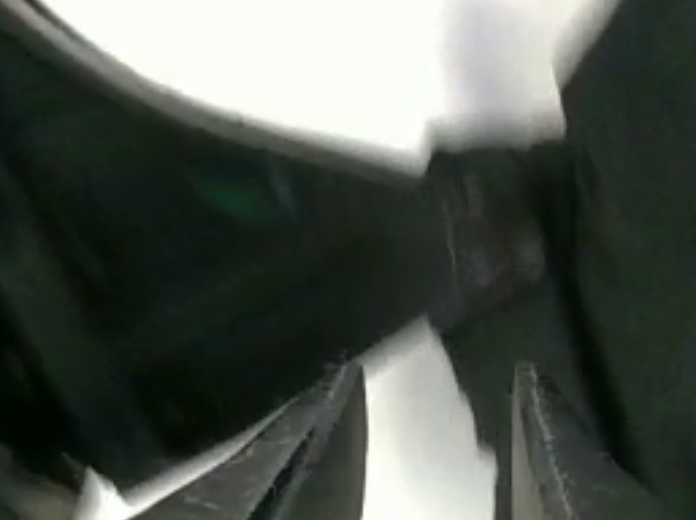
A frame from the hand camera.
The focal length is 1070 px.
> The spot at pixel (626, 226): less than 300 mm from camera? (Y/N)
Y
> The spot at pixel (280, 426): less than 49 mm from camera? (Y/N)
N
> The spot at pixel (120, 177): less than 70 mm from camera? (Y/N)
N
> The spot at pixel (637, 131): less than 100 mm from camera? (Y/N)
N
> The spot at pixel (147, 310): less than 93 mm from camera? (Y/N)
N
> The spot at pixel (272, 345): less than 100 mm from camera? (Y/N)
N
